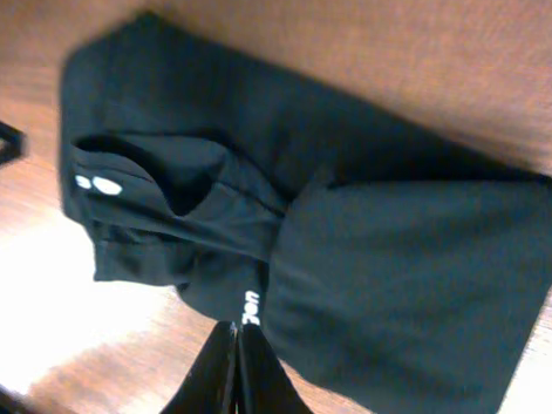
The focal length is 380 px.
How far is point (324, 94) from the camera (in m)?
0.25
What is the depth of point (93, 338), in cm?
34.3
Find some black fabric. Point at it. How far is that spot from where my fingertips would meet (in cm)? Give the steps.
Where the fingertips would meet: pixel (234, 341), depth ≈ 9.5 cm
Black fabric: pixel (396, 238), depth ≈ 21.0 cm
Forward = object depth − fingertip depth = 21.0 − 9.5 = 11.5 cm
Right of the fingertips ≈ 8.9 cm
Down from the fingertips ≈ -1.4 cm
Distance = √(forward² + right² + down²) = √(11.5² + 8.9² + (-1.4)²) = 14.6 cm
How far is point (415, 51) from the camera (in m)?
0.23
